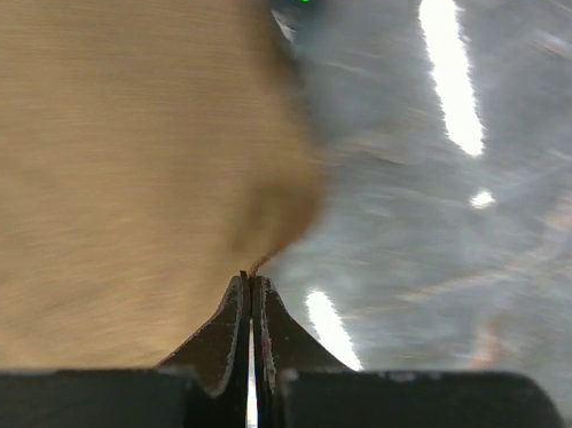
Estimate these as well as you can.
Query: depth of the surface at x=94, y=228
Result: Somewhere near 207mm.
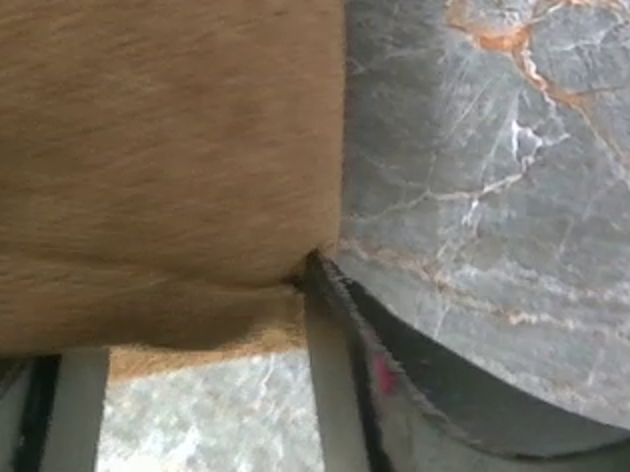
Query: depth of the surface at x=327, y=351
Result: Somewhere near 132mm.
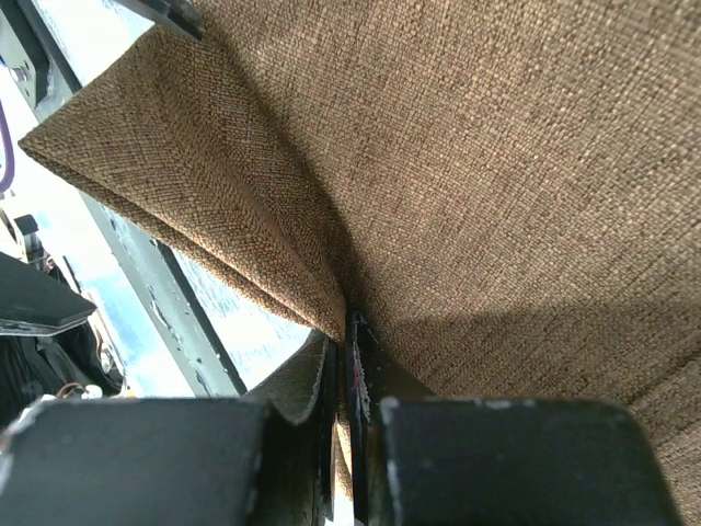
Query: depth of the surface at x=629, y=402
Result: Somewhere near 89mm.
